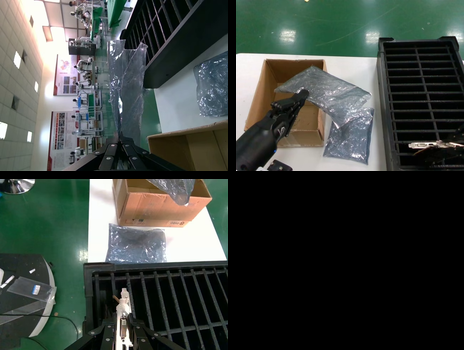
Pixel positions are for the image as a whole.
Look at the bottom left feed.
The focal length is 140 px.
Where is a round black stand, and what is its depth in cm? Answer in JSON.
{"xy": [21, 317], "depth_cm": 72.8}
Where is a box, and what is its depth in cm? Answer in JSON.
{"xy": [160, 204], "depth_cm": 48.2}
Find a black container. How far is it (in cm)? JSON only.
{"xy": [167, 285], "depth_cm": 38.4}
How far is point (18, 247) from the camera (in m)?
1.156
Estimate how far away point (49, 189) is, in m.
1.459
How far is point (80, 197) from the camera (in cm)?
148.9
